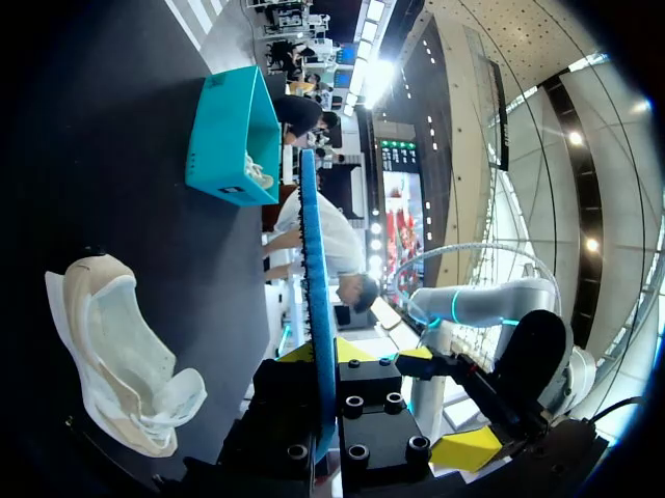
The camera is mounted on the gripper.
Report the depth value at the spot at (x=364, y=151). 644 centimeters.
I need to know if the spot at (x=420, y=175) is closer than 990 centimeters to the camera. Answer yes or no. Yes.
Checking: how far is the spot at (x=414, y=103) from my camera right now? 566 centimeters.
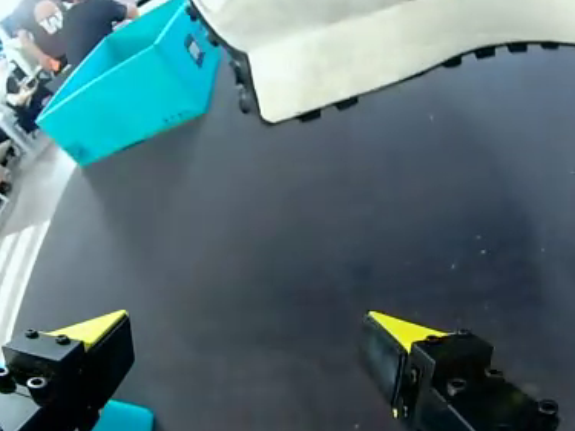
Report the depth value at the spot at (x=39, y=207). 233 centimeters.
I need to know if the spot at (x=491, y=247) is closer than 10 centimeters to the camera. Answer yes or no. No.
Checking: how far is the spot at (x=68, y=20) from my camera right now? 136 centimeters.
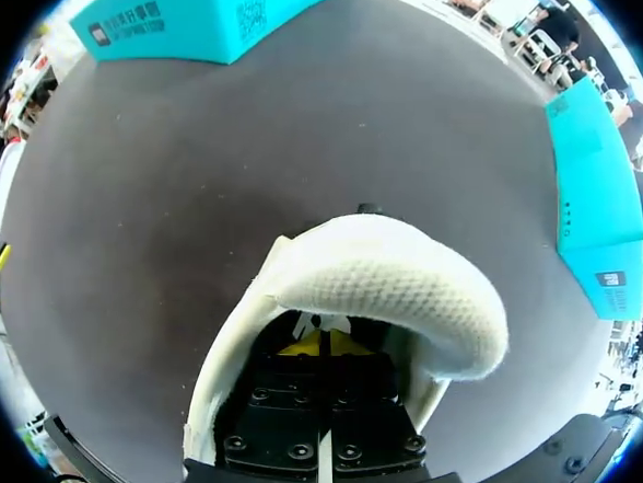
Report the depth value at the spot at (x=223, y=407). 6 centimeters.
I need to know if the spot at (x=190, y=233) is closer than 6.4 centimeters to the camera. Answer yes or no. No.
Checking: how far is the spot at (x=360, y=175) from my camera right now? 15 centimeters.
